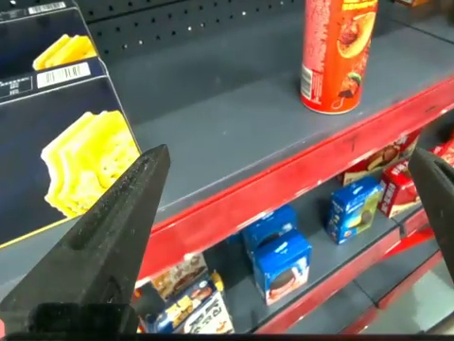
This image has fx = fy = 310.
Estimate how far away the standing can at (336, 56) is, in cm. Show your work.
True span ≈ 6.2 cm
Edge pixels: (303, 54), (367, 58)
Span in the image = √((367 - 303)² + (58 - 54)²) = 64 px
Depth = focal length · true span / span in the image = 310 · 6.2 / 64 = 30.0 cm
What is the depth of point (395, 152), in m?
0.800
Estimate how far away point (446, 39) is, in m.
0.447
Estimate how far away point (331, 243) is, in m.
0.661
